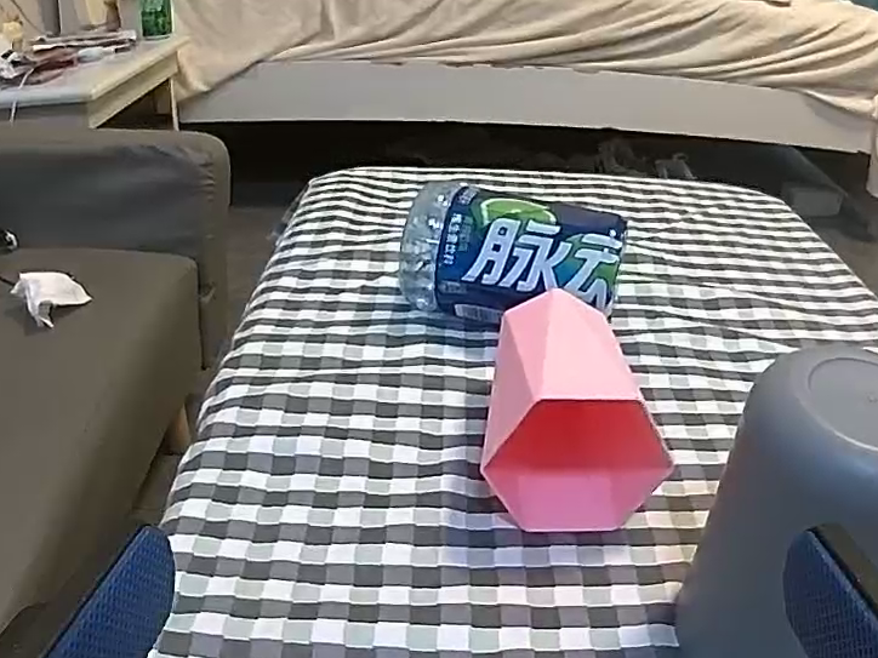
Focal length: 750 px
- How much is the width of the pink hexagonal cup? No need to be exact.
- 6 centimetres
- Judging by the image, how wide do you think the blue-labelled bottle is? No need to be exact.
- 7 centimetres
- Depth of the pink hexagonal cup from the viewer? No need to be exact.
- 26 centimetres
